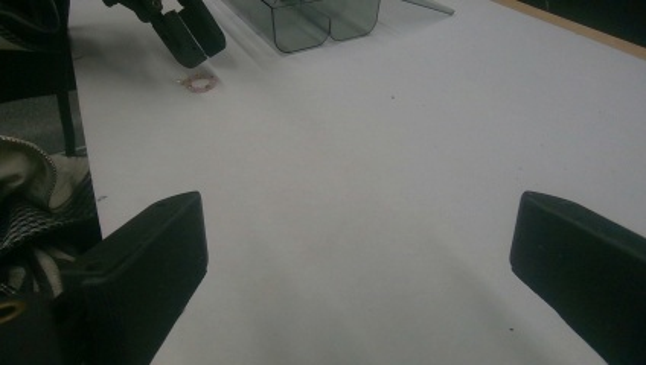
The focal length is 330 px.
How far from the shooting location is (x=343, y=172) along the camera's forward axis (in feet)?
0.698

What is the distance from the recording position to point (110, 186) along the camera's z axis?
7.76 inches

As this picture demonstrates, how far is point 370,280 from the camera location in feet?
0.532

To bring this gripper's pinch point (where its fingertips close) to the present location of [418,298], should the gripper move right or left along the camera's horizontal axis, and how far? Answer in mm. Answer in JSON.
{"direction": "right", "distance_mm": 37}

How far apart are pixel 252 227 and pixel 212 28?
182 millimetres

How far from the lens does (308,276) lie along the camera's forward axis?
16.3 cm

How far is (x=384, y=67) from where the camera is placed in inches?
12.14

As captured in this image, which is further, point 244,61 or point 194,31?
point 244,61

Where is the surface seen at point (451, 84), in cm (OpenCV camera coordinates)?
(11.5, -8.8, 29.2)

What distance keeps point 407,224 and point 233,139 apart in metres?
0.131

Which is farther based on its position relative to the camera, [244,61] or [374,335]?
[244,61]

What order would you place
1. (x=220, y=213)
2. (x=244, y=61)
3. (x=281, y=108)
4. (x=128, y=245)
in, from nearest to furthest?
1. (x=128, y=245)
2. (x=220, y=213)
3. (x=281, y=108)
4. (x=244, y=61)

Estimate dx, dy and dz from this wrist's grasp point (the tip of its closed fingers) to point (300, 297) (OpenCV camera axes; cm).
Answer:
(-1.9, 4.5, 4.3)

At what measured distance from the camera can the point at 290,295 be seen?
155 mm

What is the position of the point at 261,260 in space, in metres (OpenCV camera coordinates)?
(-0.031, 0.039, 0.167)

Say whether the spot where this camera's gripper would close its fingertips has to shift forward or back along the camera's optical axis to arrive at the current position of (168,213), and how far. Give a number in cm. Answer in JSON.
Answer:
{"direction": "back", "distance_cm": 3.6}

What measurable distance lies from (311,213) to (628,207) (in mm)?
193

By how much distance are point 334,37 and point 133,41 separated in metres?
0.201

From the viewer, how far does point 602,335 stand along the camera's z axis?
0.071m

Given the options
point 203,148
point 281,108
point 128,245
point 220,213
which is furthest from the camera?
point 281,108

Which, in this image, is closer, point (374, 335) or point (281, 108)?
point (374, 335)

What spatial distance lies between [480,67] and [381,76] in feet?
0.331

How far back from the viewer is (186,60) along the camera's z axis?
0.264 m

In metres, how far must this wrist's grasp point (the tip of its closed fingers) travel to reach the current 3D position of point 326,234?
0.070

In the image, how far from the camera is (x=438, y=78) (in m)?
0.298

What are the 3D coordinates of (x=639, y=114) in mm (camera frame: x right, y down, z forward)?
(259, -56, 268)

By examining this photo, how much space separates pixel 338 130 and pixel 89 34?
0.288 metres
